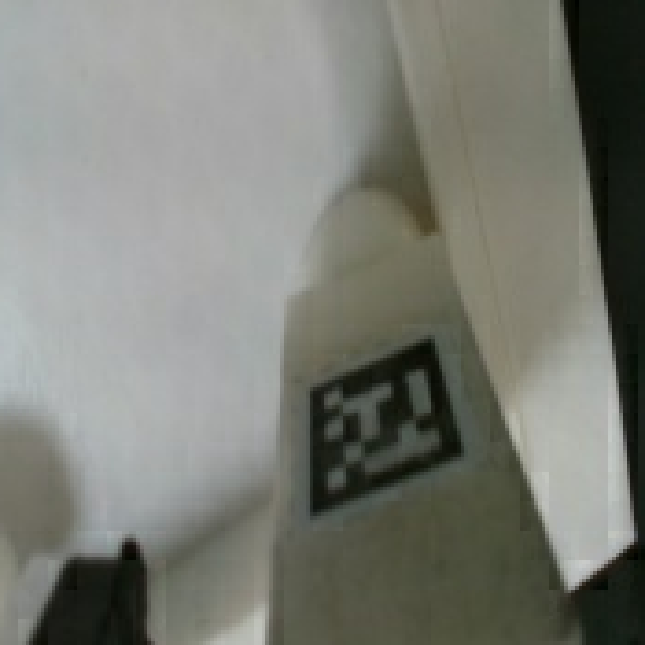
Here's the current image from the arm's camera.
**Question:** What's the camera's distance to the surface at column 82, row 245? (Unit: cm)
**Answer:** 13.7 centimetres

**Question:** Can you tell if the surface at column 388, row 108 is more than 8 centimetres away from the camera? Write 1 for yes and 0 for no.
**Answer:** 1

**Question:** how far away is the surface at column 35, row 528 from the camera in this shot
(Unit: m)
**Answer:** 0.154 metres

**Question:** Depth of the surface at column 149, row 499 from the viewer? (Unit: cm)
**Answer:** 15.3 centimetres

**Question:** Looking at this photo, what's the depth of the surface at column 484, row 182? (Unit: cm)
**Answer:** 11.0 centimetres

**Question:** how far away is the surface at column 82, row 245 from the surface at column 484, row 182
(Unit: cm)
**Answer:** 9.1 centimetres

